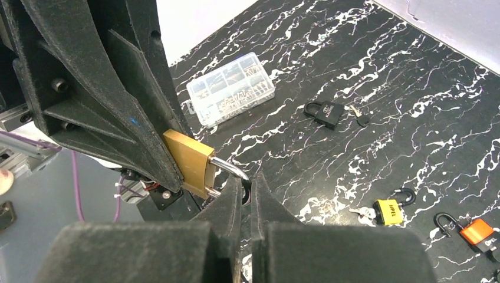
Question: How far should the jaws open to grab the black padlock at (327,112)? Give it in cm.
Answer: 5.8 centimeters

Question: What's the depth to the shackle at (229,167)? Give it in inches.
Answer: 5.6 inches

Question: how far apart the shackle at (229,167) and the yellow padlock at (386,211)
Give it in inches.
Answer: 17.5 inches

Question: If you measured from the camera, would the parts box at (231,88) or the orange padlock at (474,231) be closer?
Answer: The orange padlock

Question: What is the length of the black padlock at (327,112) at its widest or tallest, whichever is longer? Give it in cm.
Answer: 9.0 centimeters

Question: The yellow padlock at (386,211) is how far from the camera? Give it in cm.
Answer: 47.9 centimeters

